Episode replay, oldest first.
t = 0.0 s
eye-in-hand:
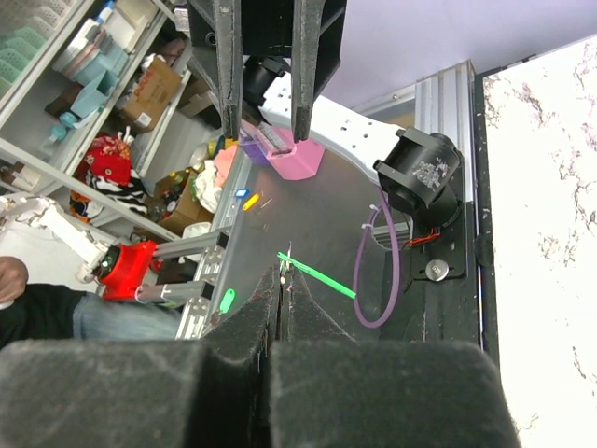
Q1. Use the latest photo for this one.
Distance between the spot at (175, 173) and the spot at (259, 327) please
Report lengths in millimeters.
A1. 2213 millimeters

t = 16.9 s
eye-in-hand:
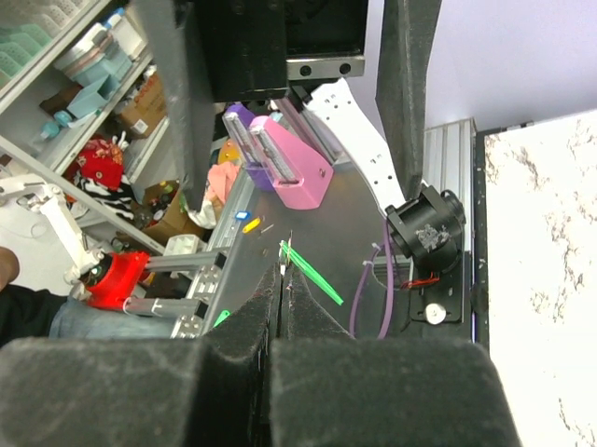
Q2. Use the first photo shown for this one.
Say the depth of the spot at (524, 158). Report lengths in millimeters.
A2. 479 millimeters

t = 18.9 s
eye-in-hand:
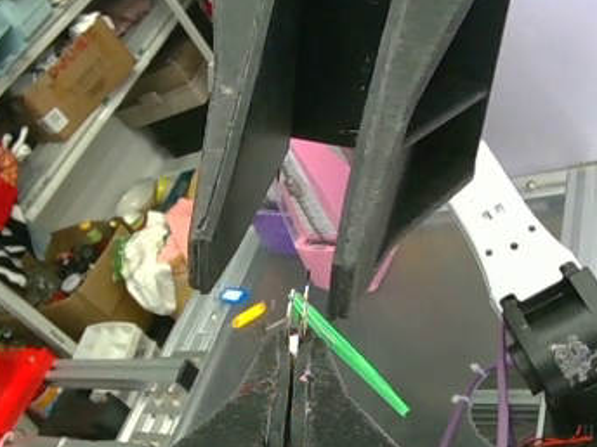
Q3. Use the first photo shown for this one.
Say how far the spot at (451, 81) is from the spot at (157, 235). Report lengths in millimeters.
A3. 1810 millimeters

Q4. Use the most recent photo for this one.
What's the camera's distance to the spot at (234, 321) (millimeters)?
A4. 849 millimeters

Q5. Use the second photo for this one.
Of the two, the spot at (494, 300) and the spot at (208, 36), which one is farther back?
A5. the spot at (494, 300)

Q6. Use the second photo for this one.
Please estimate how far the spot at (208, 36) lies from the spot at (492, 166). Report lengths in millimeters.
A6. 558 millimeters

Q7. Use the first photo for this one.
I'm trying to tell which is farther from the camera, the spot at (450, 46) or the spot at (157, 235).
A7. the spot at (157, 235)

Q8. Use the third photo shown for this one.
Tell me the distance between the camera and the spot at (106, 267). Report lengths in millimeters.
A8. 2094 millimeters

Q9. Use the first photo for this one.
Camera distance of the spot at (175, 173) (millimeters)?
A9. 2148 millimeters

